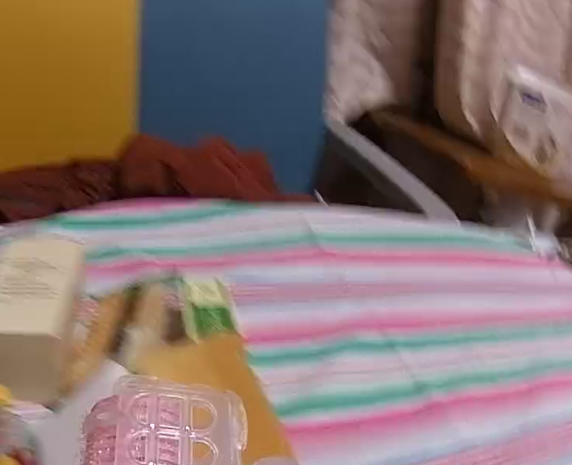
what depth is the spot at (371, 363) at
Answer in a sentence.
It's roughly 30.7 cm from the lens.

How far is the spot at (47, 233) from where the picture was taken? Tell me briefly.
Somewhere near 36.3 cm.

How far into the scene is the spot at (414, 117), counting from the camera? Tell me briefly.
About 119.2 cm from the camera.

